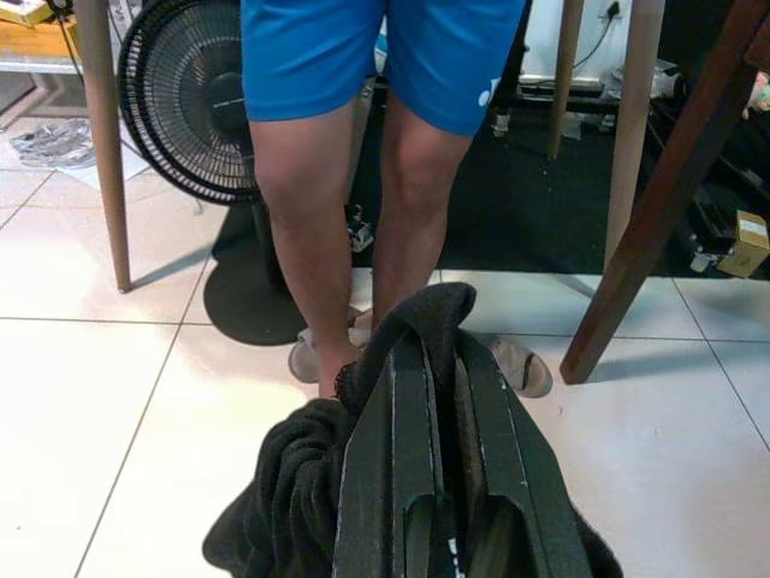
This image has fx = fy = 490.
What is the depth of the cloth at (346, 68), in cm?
53.5
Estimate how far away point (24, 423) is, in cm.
84.1
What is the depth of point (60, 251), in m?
1.136
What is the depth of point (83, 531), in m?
0.727
